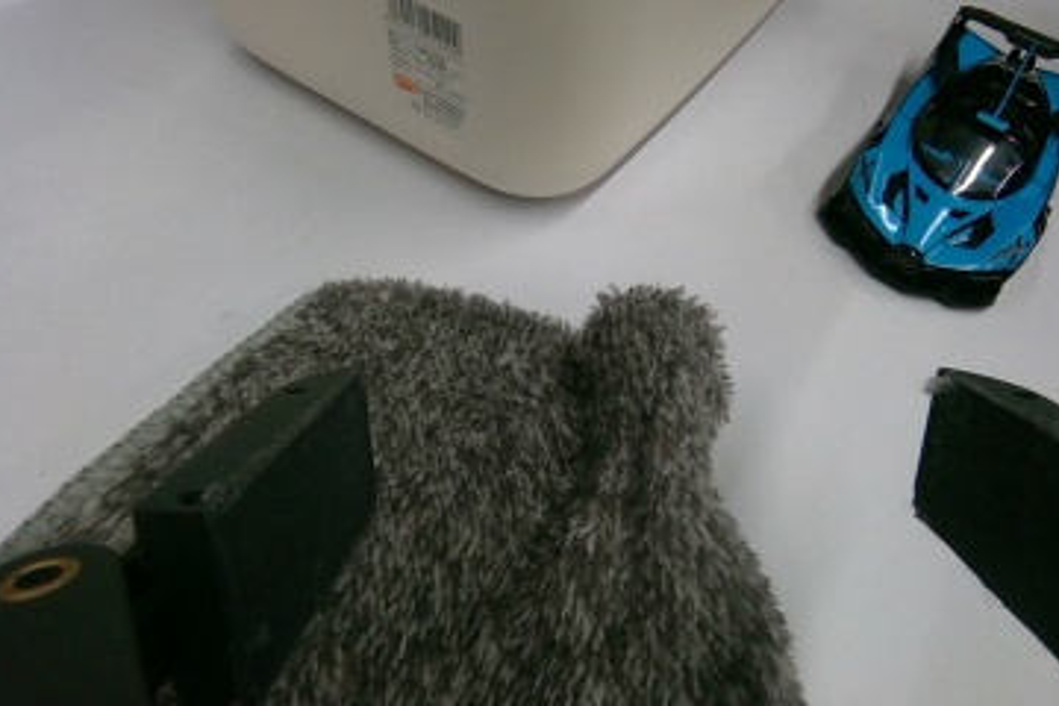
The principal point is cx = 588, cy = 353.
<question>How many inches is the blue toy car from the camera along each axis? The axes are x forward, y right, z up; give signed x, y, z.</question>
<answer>[8.6, 4.7, 1.9]</answer>
